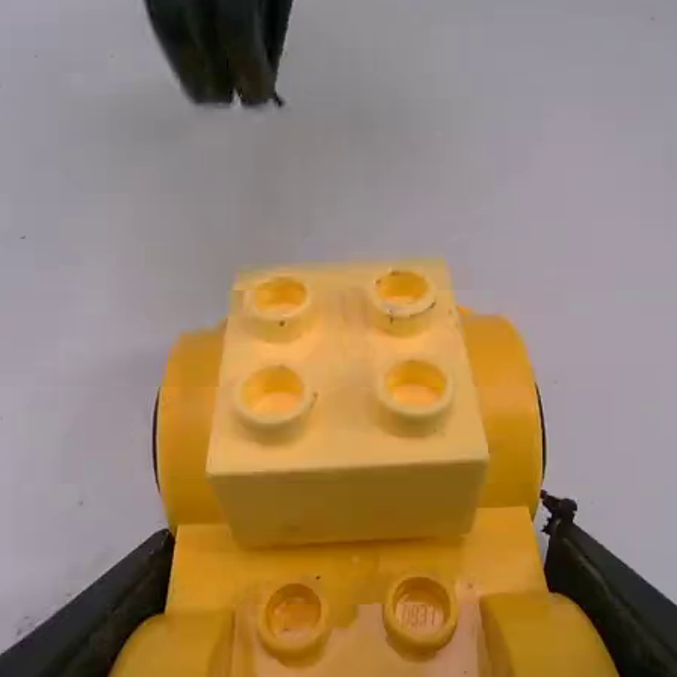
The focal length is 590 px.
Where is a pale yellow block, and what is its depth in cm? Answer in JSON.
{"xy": [346, 497], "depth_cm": 6.9}
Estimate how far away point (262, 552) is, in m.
0.078
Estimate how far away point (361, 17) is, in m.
0.217
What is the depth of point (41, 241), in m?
0.150
